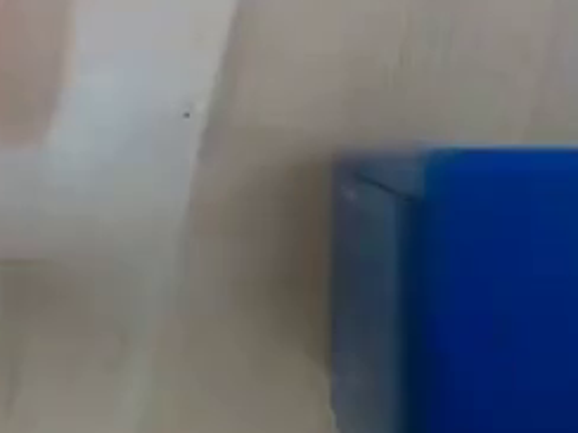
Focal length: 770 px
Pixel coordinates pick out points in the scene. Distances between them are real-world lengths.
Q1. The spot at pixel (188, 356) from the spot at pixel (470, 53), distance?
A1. Approximately 5.7 cm.

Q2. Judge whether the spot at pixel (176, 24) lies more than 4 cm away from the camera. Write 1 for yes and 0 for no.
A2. 1

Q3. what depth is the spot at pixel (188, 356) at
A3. Approximately 11.0 cm.

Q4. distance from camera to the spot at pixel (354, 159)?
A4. Approximately 10.6 cm.

